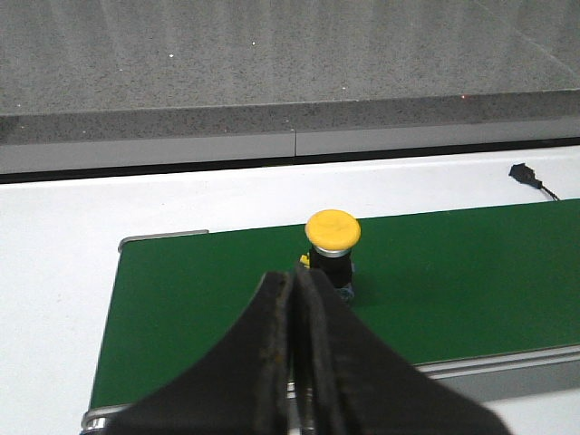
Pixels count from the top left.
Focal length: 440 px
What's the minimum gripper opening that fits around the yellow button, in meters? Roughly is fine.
roughly 0.04 m
